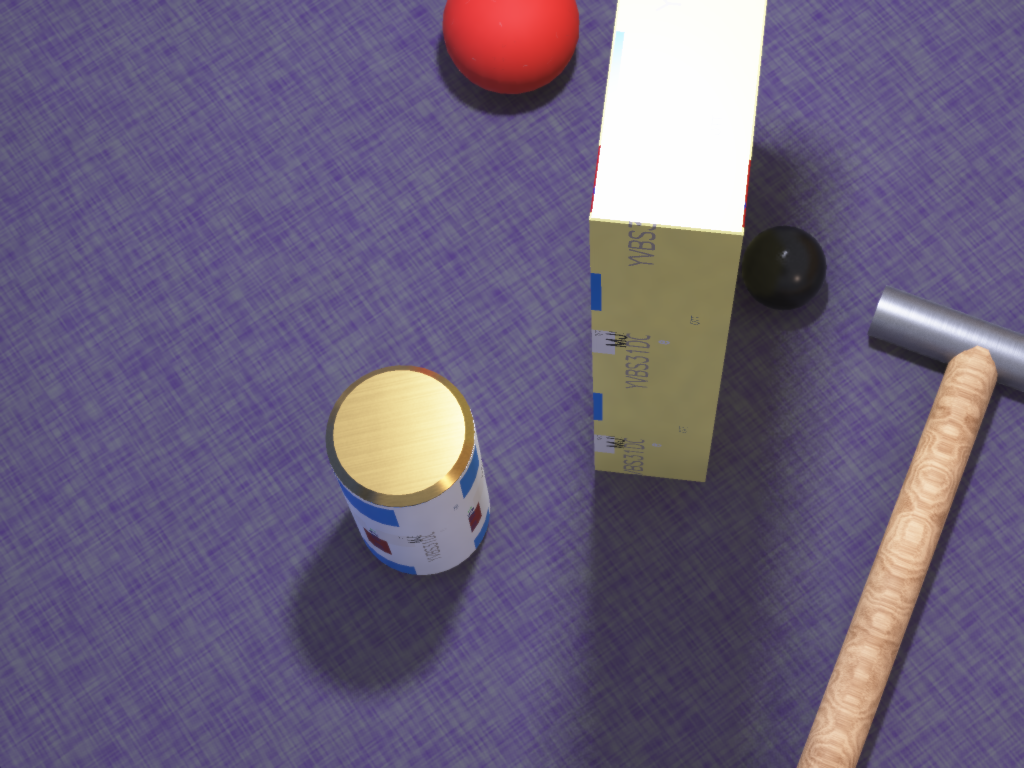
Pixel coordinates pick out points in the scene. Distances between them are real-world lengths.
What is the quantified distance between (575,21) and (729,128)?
31.8 centimetres

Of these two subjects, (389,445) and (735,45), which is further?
(389,445)

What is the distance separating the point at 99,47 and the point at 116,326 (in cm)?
17.0

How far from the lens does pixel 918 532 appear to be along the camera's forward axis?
894mm

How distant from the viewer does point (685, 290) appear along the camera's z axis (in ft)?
2.36

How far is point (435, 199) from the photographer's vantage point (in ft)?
3.27

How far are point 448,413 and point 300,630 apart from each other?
0.16m

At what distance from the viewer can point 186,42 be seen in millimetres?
1040

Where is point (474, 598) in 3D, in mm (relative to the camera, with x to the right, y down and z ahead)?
(-18, 105, 919)

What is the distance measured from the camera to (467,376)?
0.96m

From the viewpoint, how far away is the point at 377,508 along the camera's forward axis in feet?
2.69

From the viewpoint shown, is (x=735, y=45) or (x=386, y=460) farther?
(x=386, y=460)

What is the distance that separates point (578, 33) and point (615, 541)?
0.27 metres

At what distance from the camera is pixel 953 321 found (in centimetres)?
93.0

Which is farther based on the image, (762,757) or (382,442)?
(762,757)

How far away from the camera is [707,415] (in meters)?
0.84

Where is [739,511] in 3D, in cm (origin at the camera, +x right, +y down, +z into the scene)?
(11.3, 6.3, 92.8)

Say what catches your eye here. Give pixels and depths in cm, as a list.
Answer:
- can (410, 468): 81.5 cm
- ball (784, 267): 92.9 cm
